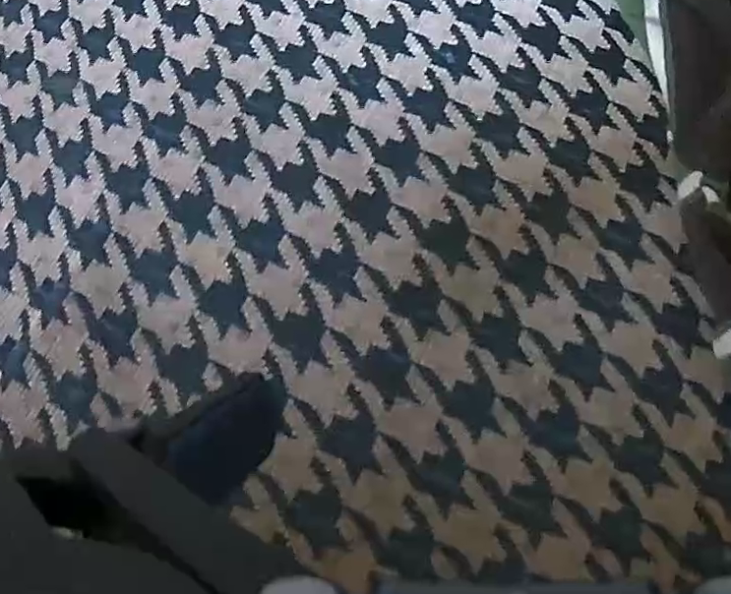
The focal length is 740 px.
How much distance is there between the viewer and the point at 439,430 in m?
0.191

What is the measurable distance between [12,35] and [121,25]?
48 mm

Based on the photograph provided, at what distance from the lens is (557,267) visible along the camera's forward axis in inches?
8.32

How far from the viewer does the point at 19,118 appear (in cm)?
23.4

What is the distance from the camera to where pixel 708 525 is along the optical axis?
0.176 m

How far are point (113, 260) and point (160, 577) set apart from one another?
0.158 meters

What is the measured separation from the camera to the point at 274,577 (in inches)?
2.75

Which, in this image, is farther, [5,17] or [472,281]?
[5,17]

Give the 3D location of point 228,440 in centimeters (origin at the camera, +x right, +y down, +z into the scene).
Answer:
(-2.4, 2.4, 12.3)

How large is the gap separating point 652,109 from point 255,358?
155mm

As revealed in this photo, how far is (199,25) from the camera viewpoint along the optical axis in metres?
0.250

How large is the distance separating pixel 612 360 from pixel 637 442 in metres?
0.025

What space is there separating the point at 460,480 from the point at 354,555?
34 mm

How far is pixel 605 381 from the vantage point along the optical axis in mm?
196

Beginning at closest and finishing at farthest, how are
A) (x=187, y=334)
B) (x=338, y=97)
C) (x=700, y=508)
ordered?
(x=700, y=508) < (x=187, y=334) < (x=338, y=97)

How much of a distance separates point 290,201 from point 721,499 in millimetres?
152

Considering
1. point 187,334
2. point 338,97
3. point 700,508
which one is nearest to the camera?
point 700,508

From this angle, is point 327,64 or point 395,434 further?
point 327,64

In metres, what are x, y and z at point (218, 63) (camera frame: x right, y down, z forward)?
(-0.053, -0.079, 0.243)

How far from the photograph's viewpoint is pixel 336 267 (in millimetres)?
211

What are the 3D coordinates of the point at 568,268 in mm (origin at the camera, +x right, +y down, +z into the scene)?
(60, -8, 211)

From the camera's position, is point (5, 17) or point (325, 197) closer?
point (325, 197)

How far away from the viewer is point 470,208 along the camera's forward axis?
22.0 cm
